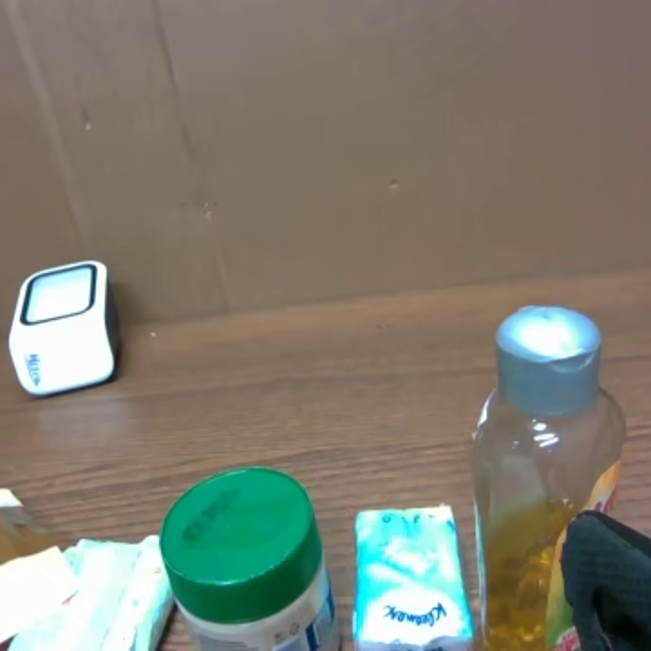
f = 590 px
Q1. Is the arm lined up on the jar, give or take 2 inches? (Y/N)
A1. N

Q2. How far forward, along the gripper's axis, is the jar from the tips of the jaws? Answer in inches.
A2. 3.9 inches

